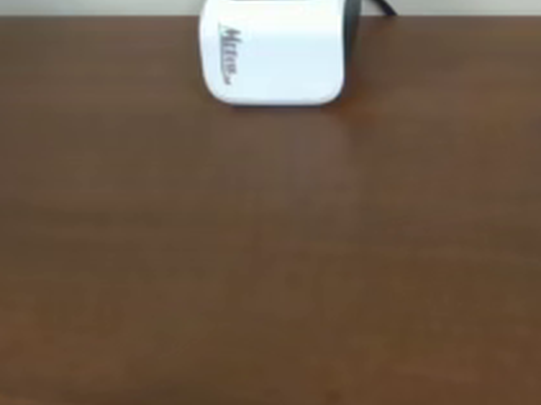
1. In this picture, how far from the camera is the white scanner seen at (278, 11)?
492 millimeters from the camera.
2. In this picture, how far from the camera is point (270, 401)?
331 millimeters from the camera.
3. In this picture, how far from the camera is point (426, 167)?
445 millimeters from the camera.
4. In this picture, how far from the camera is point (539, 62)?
530 millimeters from the camera.
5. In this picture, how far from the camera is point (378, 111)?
502 millimeters from the camera.
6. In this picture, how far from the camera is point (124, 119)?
539 millimeters from the camera.
